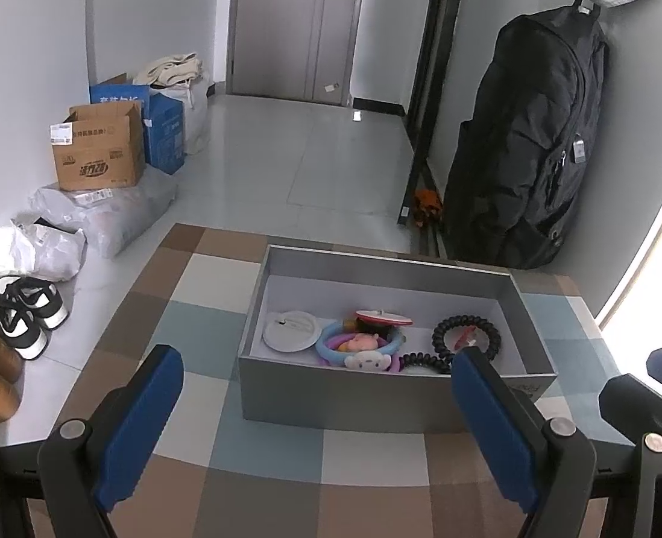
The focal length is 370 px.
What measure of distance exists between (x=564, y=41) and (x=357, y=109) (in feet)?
7.004

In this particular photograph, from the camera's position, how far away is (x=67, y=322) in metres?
0.714

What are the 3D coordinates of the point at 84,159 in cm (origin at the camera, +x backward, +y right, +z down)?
(-86.0, -70.4, -30.8)

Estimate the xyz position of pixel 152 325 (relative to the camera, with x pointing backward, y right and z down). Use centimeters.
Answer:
(-25.2, -13.2, 4.3)

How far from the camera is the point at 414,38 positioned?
6.549 feet

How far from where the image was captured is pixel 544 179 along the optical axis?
1.483ft

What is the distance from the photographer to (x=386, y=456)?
20.3 cm

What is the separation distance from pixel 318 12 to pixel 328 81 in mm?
477

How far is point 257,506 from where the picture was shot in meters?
0.168

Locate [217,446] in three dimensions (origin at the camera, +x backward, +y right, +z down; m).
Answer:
(-0.192, -0.064, 0.104)

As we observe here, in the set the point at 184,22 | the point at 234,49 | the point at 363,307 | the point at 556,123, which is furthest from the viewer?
the point at 234,49

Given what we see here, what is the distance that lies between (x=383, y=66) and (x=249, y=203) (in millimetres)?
1561

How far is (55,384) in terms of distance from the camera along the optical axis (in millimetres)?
589

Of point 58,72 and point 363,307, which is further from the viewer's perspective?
point 58,72

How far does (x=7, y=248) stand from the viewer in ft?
2.274

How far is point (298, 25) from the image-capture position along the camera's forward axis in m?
2.007

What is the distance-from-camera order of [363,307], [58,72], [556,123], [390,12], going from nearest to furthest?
1. [363,307]
2. [556,123]
3. [58,72]
4. [390,12]

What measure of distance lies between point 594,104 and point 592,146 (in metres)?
0.063

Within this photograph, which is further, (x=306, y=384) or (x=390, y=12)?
(x=390, y=12)

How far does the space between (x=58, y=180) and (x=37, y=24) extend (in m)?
0.497

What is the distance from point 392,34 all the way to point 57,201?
2.103m

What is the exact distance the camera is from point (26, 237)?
2.367ft

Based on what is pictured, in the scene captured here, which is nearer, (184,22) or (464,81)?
(464,81)
